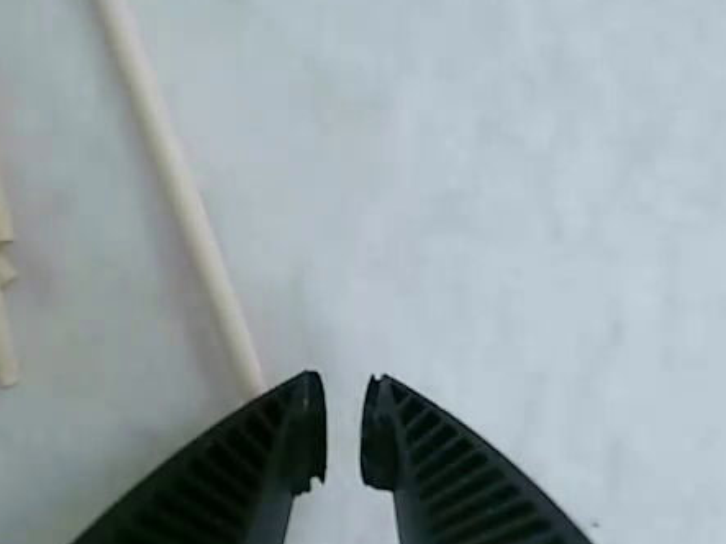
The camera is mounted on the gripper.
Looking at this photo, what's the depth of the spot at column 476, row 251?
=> 16.8 cm
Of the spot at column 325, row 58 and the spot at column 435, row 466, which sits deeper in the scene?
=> The spot at column 325, row 58
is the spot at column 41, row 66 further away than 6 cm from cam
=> Yes
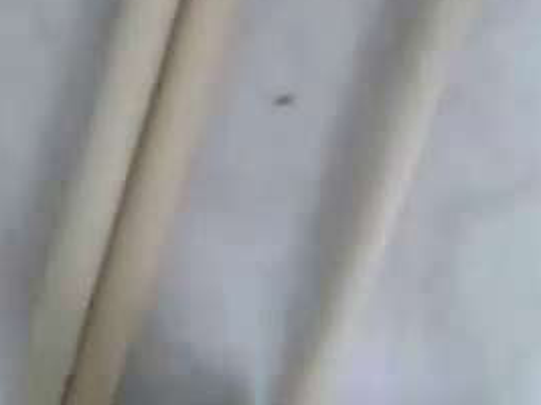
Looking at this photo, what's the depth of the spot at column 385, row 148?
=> 11.6 cm
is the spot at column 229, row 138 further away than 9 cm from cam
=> Yes
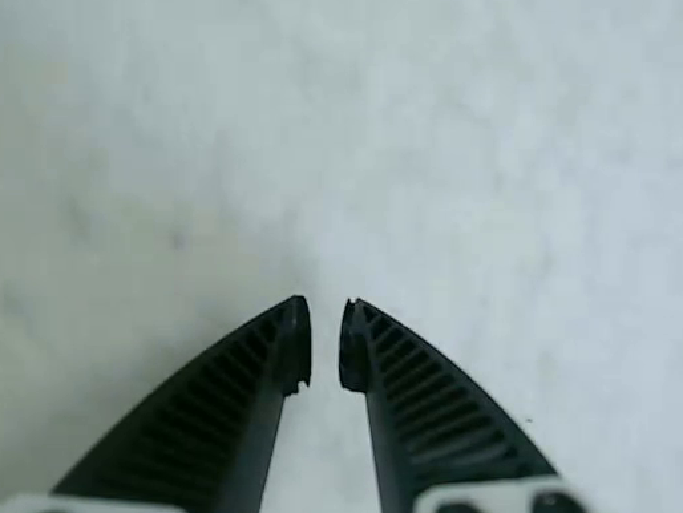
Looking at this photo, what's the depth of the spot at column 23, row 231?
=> 14.5 cm
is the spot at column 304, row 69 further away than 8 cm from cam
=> Yes
